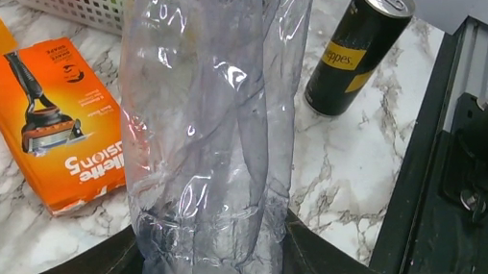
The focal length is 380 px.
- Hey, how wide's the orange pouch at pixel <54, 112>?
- 0.099 m
